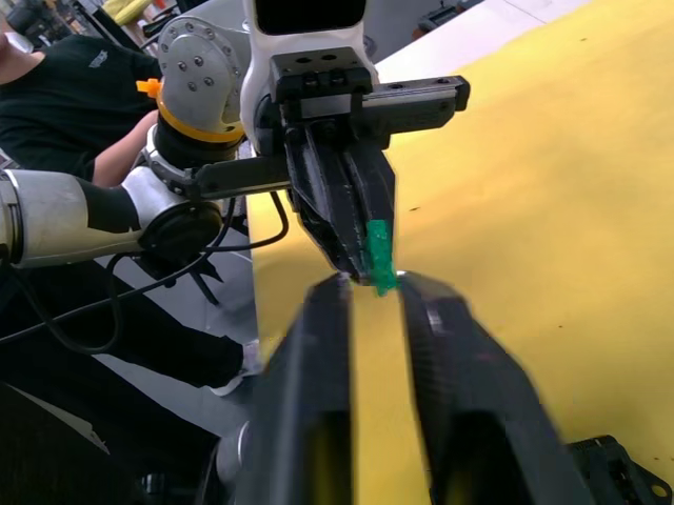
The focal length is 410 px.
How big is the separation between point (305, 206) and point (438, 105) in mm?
75

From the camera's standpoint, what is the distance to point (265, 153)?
6.35 inches

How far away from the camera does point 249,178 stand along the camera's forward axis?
0.553 feet

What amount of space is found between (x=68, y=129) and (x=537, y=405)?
112.0 cm

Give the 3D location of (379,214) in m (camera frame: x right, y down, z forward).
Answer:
(0.012, -0.009, 0.118)

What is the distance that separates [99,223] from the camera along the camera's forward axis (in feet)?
0.953

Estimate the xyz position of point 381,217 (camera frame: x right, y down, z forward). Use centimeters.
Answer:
(1.3, -0.8, 11.6)

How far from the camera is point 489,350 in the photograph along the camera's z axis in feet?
0.224

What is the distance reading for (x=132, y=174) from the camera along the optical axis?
1.030 feet

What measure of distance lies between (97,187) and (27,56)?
0.903 m

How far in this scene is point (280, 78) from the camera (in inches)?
5.67

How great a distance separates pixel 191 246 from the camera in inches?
13.01

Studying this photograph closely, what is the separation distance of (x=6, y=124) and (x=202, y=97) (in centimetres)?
94.2

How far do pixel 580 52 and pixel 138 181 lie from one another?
434 millimetres

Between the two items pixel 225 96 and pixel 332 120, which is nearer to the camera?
pixel 332 120

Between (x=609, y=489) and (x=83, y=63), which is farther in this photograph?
(x=83, y=63)

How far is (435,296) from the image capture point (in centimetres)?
7.9

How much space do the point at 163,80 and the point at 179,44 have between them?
3.4cm

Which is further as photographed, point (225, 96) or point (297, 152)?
point (225, 96)

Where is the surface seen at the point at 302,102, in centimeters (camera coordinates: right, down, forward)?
(-1.2, -5.2, 14.8)

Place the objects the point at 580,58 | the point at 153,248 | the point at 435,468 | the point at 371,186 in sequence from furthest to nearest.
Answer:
1. the point at 580,58
2. the point at 153,248
3. the point at 371,186
4. the point at 435,468

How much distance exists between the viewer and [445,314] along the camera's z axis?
0.074m

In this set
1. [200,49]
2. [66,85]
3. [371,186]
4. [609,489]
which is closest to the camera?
[371,186]
